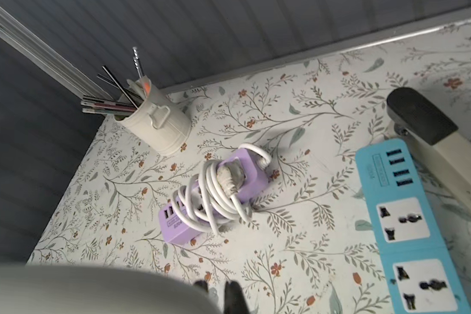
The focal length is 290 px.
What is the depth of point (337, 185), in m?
0.331
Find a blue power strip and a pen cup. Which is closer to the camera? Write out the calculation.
Blue power strip: pixel (430, 302), depth ≈ 21.4 cm
Pen cup: pixel (157, 122), depth ≈ 50.0 cm
Compare the depths: 21.4 < 50.0
Answer: blue power strip
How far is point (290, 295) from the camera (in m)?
0.301
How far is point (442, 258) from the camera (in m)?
0.222
